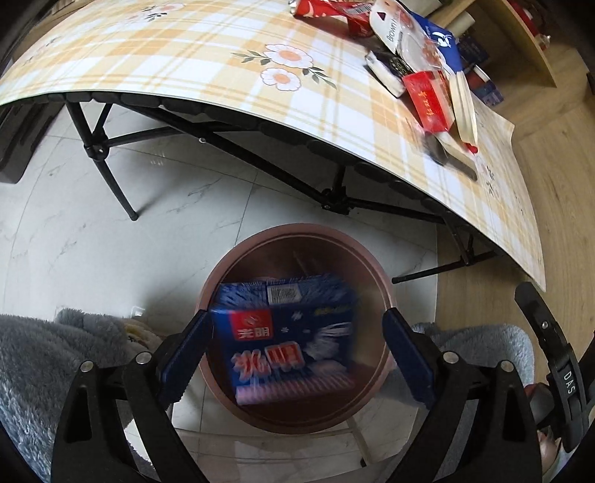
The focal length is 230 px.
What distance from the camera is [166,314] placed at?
18.77 inches

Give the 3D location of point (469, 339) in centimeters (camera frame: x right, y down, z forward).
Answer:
(25.4, 13.5, 24.5)

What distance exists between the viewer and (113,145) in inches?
8.99

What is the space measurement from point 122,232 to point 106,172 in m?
0.241

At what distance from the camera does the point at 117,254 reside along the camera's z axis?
455mm

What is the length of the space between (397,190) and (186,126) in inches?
8.08

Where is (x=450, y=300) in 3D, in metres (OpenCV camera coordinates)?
(0.594, 0.207, 0.721)

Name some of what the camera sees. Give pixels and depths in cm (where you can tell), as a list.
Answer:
- brown bin (298, 238): 27.6 cm
- blue wrapper (286, 334)
- plaid-topped table (186, 74): 9.3 cm

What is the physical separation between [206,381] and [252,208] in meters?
0.487

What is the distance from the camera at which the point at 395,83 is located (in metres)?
0.147

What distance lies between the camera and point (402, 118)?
15.1cm

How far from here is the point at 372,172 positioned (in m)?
0.128

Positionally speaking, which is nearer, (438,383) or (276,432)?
(438,383)

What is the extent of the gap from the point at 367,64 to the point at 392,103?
45 mm

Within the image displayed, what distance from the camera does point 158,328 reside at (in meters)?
0.461

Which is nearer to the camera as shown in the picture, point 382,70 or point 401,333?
point 401,333

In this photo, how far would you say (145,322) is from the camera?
45.3 cm

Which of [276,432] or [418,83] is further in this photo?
[276,432]
